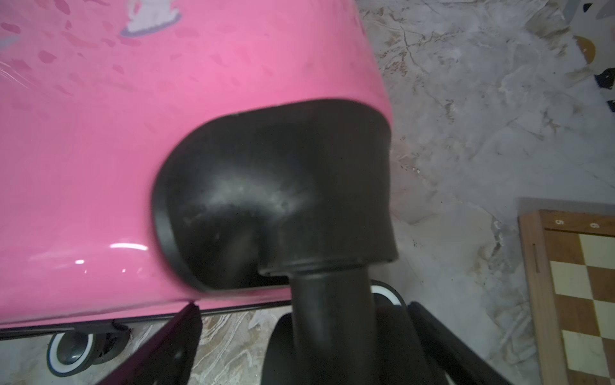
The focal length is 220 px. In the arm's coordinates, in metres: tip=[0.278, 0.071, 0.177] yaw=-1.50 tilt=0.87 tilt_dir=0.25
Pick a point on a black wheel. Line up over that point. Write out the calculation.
Black wheel: at (73, 349)
Going straight down, the gripper lands at: (304, 314)
Gap right in the image: about -0.277 m
Gap up in the image: about -0.051 m
Image right, in the arm's axes = (cos(yaw), sin(yaw)) = (cos(-1.50), sin(-1.50)) = (0.071, -0.997)
Image up, in the arm's axes = (-sin(yaw), cos(yaw)) = (0.997, 0.071)
Move = gap right * image right + gap up * image up = -0.277 * (0.071, -0.997) + (-0.051) * (0.997, 0.071) = (-0.071, 0.273) m
New position = tip + move = (0.278, 0.071) + (-0.071, 0.273) = (0.207, 0.344) m
Length of the move = sqrt((-0.071)^2 + 0.273^2) = 0.282 m
Lined up to begin with (within 0.02 m)? 0.282 >= 0.02, so no
